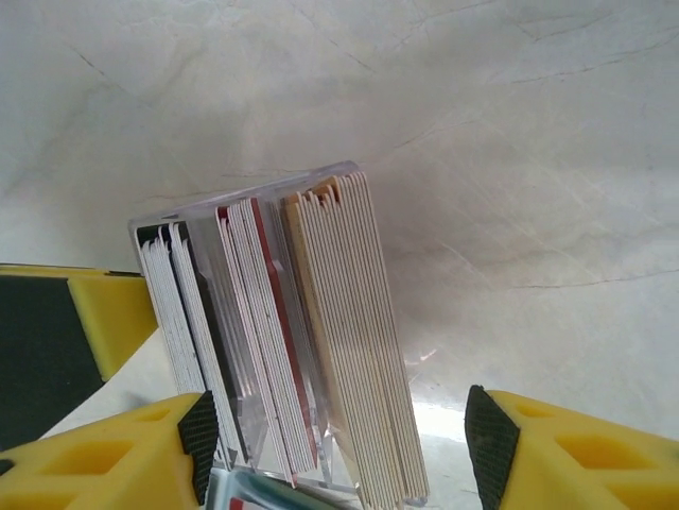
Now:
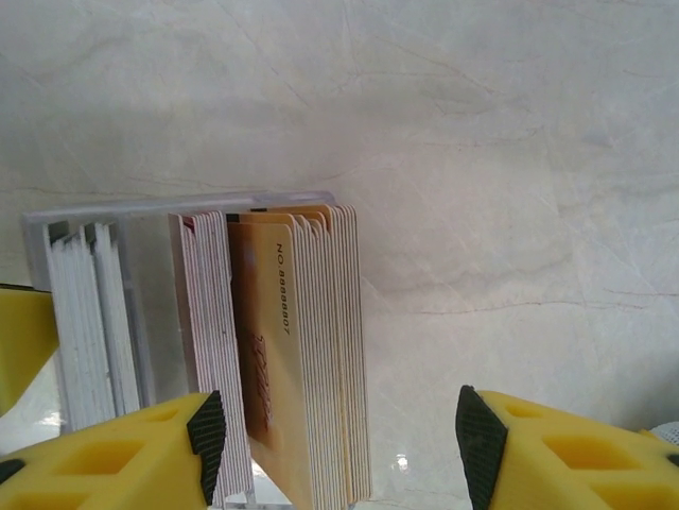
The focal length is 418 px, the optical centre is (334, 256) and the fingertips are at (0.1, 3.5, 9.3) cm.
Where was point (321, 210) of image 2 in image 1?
[330, 183]
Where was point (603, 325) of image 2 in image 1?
out of view
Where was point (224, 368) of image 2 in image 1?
[273, 351]
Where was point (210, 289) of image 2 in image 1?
[249, 274]
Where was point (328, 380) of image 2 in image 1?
[359, 364]
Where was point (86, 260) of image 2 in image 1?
[165, 257]
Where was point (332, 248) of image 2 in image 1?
[344, 220]
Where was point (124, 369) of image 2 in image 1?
[206, 350]
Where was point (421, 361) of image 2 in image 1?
[535, 344]
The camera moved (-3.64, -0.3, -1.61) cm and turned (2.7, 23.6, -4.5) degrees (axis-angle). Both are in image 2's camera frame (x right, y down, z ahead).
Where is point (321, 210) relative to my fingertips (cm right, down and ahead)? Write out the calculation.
Same point in image 1: (330, 183)
Lens distortion: small
Corrected for the turn = (330, 183) rotated by (-2.7, -23.6, 4.5) degrees = (153, 190)
Disparity in x = 153 - 321 = -168 px
Pixels from centre = 153 - 334 = -181 px
Depth = (focal length * move right - pixels from centre * move ahead) / disparity = (418 * (-3.64) - (-181) * (-1.61)) / (-168) = (-1521.52 - 291.41) / (-168) = -1812.93 / (-168) = 10.8 cm
Right of the camera = (x - centre x) * depth / focal length = (321 - 334) * 10.8 / 418 = -0.3 cm
Down from the camera = (y - centre y) * depth / focal length = (210 - 256) * 10.8 / 418 = -1.2 cm
From the fingertips = (right, down, depth) - fingertips = (-0.3, -1.2, 10.8) - (0.1, 3.5, 9.3) = (-0.4, -4.7, 1.5) cm
Is that point where the fingertips would close? no
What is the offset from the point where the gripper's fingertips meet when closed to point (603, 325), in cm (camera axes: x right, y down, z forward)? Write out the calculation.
Same point in image 1: out of view, so can't triangulate
Depth by eye: about 19.9 cm
Right of the camera = (x - centre x) * depth / focal length = (603 - 334) * 19.9 / 418 = 12.8 cm
Down from the camera = (y - centre y) * depth / focal length = (325 - 256) * 19.9 / 418 = 3.3 cm
From the fingertips = (right, down, depth) - fingertips = (12.8, 3.3, 19.9) - (0.1, 3.5, 9.3) = (12.7, -0.2, 10.6) cm
Is that point where the fingertips would close? no
